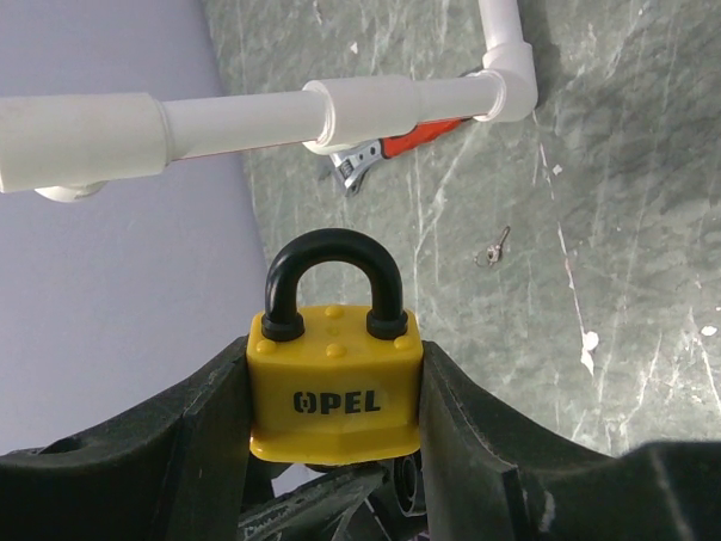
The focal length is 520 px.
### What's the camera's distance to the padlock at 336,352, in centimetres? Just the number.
12.5

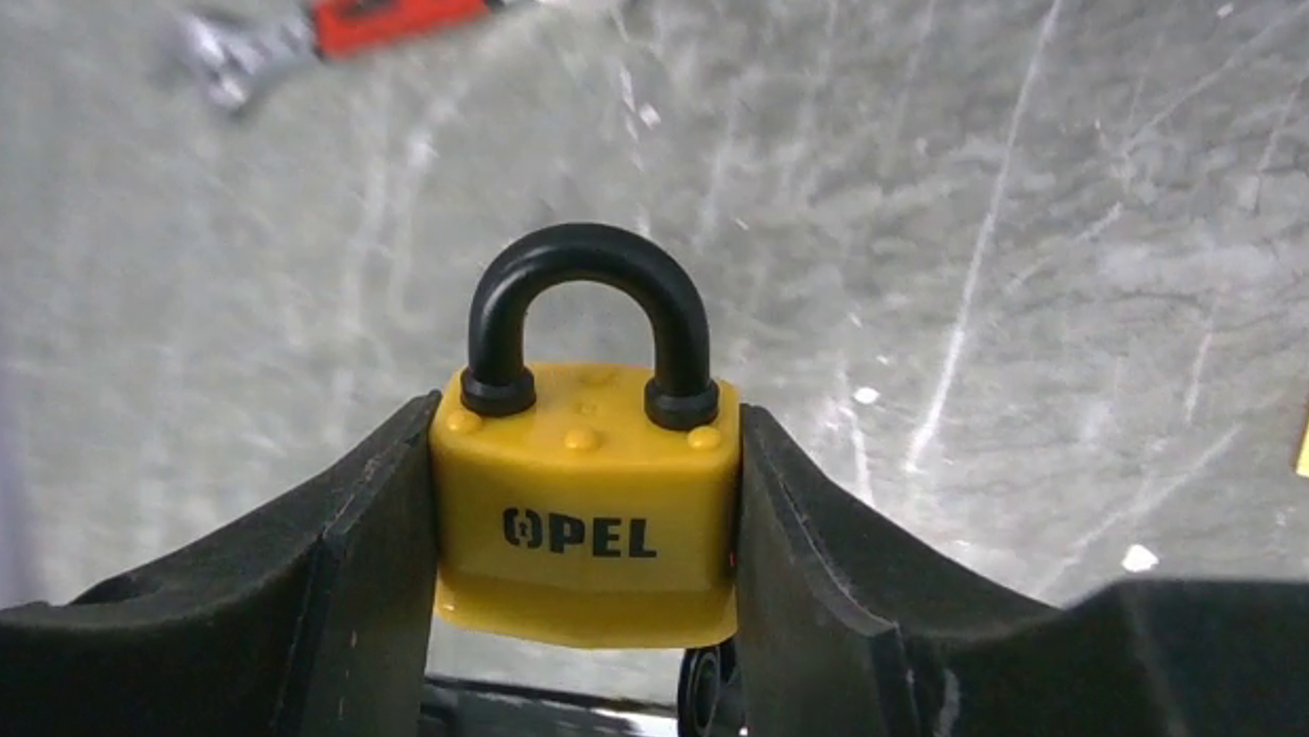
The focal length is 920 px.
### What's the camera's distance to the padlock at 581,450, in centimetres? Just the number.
12.4

